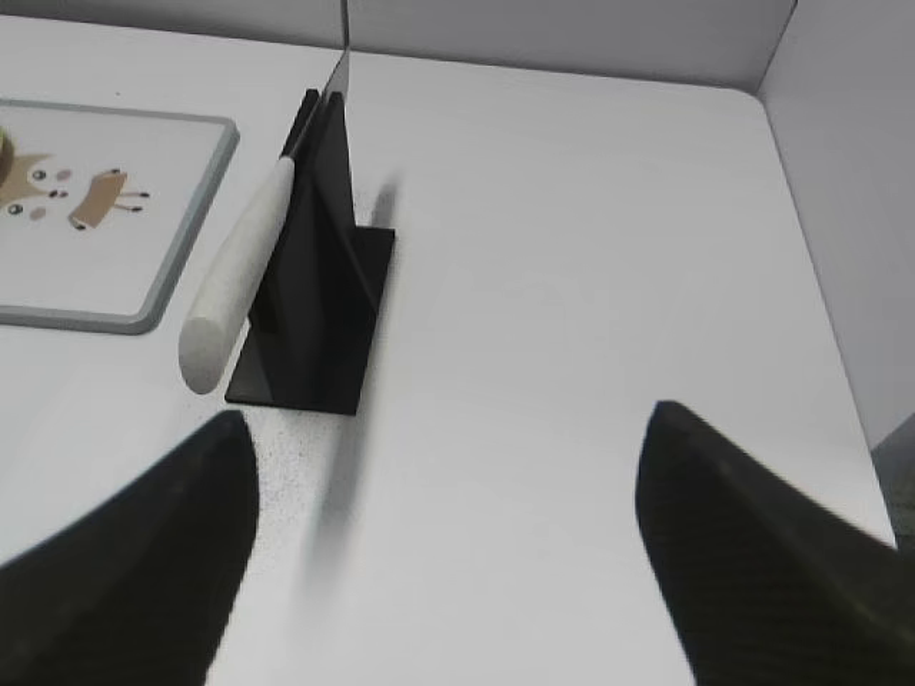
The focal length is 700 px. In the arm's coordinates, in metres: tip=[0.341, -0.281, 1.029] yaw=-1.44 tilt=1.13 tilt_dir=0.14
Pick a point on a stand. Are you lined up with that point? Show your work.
Stand: at (322, 307)
Going straight down, the gripper lands: below the picture
Gap right in the picture ≈ -0.075 m
Gap up in the picture ≈ 0.215 m
Picture right, in the arm's axes = (cos(yaw), sin(yaw)) = (cos(-1.44), sin(-1.44)) = (0.130, -0.991)
Picture up, in the arm's axes = (-sin(yaw), cos(yaw)) = (0.991, 0.130)
Move = gap right × picture right + gap up × picture up = -0.075 × (0.130, -0.991) + 0.215 × (0.991, 0.130) = (0.203, 0.102) m
New position = tip + move = (0.341, -0.281) + (0.203, 0.102) = (0.544, -0.179) m
Distance to move = √(0.203² + 0.102²) = 0.227 m
Lined up (within 0.02 m)? 0.227 ≥ 0.02, so no
